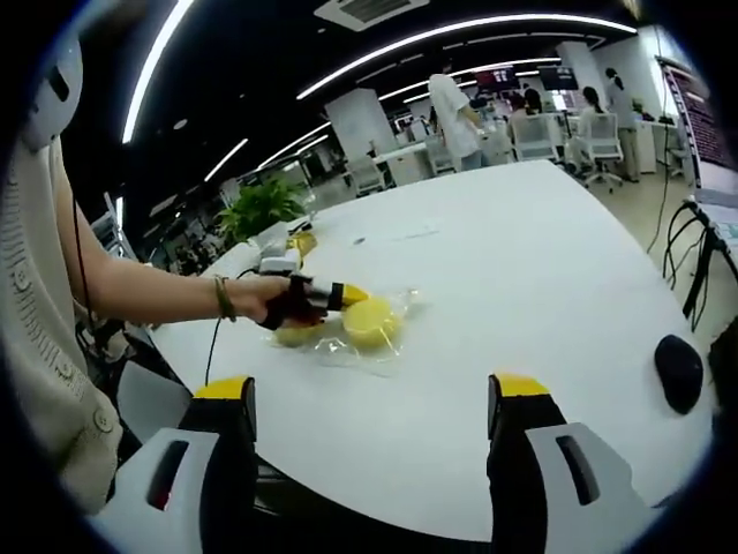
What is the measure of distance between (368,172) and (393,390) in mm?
3548

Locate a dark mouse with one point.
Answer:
(678, 372)

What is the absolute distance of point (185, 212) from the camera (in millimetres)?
4761

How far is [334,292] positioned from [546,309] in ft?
1.031

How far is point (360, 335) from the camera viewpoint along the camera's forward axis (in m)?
0.346

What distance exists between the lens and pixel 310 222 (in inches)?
50.75

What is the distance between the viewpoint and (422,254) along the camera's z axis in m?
0.520

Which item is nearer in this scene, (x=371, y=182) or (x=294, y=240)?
(x=294, y=240)

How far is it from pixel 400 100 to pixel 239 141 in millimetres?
4160

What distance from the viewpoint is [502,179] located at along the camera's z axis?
0.743 metres

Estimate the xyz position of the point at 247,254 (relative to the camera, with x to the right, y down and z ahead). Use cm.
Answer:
(-74.5, -11.5, 133.2)

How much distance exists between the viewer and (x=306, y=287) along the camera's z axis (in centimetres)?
36.6

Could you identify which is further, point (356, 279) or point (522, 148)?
point (522, 148)

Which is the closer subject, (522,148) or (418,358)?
(418,358)

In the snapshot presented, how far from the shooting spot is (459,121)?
4.940 feet

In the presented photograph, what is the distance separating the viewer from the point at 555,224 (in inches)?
15.66

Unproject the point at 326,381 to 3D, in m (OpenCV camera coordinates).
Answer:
(-0.064, 0.155, 0.323)

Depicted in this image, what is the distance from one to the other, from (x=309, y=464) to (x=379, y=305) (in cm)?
24.5
